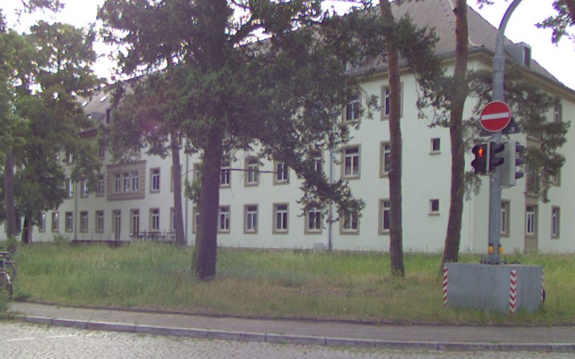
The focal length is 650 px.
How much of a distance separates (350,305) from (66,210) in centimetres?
5923

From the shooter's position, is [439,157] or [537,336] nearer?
[537,336]

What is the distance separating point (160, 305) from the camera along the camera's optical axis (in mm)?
12488

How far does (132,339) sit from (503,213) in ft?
117

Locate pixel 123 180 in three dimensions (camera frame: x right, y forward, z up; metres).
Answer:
(-15.65, 60.62, 0.04)

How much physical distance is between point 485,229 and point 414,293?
24.5m

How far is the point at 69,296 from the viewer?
44.9 feet

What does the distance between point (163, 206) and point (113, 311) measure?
44694mm

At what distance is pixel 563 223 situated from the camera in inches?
1921

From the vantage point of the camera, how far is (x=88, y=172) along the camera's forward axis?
54948mm

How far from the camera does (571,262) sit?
77.7 ft

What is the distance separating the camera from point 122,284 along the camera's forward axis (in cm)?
1447

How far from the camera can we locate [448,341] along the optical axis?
34.4 feet

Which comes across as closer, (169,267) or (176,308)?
(176,308)

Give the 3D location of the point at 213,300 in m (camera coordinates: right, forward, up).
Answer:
(-1.50, 12.91, -2.36)

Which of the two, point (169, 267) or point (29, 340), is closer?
point (29, 340)

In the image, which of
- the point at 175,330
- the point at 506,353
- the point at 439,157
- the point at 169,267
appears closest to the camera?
the point at 506,353

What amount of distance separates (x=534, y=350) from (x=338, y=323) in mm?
3096

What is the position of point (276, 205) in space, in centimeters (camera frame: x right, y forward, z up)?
(-92, 4811, -185)

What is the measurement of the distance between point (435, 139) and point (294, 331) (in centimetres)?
3177

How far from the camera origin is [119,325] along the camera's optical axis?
10.7m

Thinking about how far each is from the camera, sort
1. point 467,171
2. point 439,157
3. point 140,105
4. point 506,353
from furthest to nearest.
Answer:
point 439,157, point 467,171, point 140,105, point 506,353

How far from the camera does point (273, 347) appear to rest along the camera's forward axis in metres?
9.27
